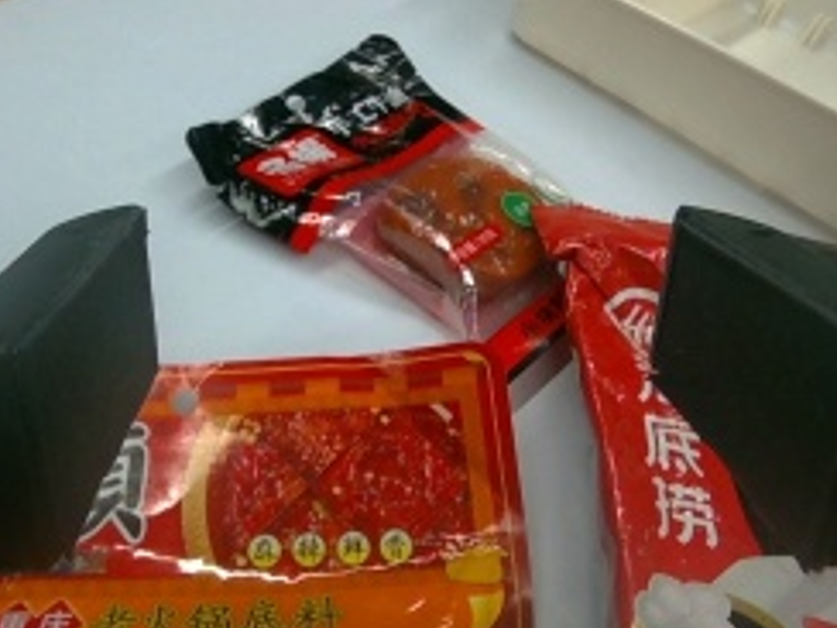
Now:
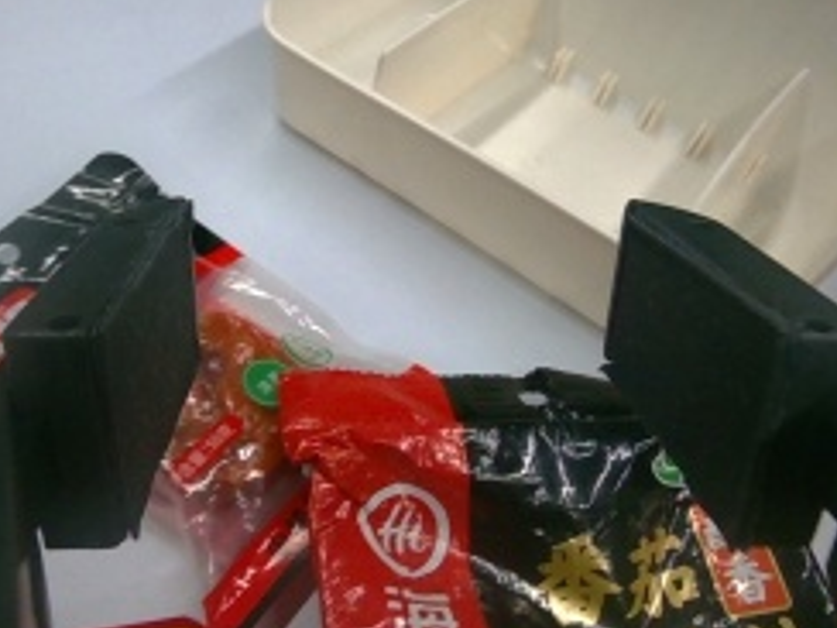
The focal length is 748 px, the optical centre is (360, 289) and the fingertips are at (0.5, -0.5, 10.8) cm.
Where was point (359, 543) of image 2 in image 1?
[610, 327]
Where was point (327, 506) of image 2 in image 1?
[582, 291]
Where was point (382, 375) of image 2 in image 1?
[619, 213]
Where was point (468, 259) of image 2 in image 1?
[682, 154]
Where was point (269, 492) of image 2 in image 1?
[522, 288]
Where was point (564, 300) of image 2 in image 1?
[776, 190]
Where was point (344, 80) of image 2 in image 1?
out of view
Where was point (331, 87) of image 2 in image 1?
out of view
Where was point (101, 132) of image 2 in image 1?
[357, 32]
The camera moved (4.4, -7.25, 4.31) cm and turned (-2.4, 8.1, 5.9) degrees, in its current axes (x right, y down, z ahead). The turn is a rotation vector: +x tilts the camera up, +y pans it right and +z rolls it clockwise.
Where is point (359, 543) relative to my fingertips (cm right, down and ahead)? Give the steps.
Match in image 1: (610, 327)
Lens distortion: small
Without the rotation = (610, 327) rotated by (2.4, -8.1, -5.9) degrees = (498, 275)
Parallax in y = 275 - 543 = -268 px
Pixels from centre = 275 - 289 = -14 px
Depth = (focal length * move down - pixels from centre * move ahead) / parallax = (748 * (-7.25) - (-14) * 4.31) / (-268) = (-5423 - (-60.34)) / (-268) = -5362.66 / (-268) = 20.0 cm
Right of the camera = (x - centre x) * depth / focal length = (359 - 360) * 20.0 / 748 = 0.0 cm
Down from the camera = (y - centre y) * depth / focal length = (543 - 289) * 20.0 / 748 = 6.8 cm
Offset = (right, down, depth) - fingertips = (0.0, 6.8, 20.0) - (0.5, -0.5, 10.8) = (-0.5, 7.3, 9.2) cm
Would closing now pinch that exact spot? no
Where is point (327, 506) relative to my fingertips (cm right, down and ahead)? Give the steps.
Match in image 1: (582, 291)
Lens distortion: small
Without the rotation = (582, 291) rotated by (2.4, -8.1, -5.9) degrees = (469, 243)
Parallax in y = 243 - 506 = -263 px
Pixels from centre = 243 - 289 = -46 px
Depth = (focal length * move down - pixels from centre * move ahead) / parallax = (748 * (-7.25) - (-46) * 4.31) / (-263) = (-5423 - (-198.26)) / (-263) = -5224.74 / (-263) = 19.9 cm
Right of the camera = (x - centre x) * depth / focal length = (327 - 360) * 19.9 / 748 = -0.9 cm
Down from the camera = (y - centre y) * depth / focal length = (506 - 289) * 19.9 / 748 = 5.8 cm
Offset = (right, down, depth) - fingertips = (-0.9, 5.8, 19.9) - (0.5, -0.5, 10.8) = (-1.4, 6.3, 9.1) cm
Would closing now pinch that exact spot? no
